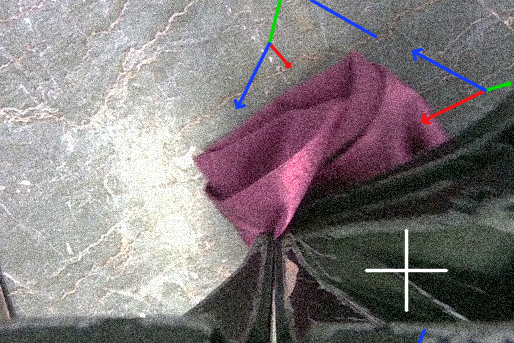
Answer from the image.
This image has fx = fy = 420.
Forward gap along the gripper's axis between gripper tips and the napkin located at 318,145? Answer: approximately 21 mm
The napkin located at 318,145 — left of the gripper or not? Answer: no
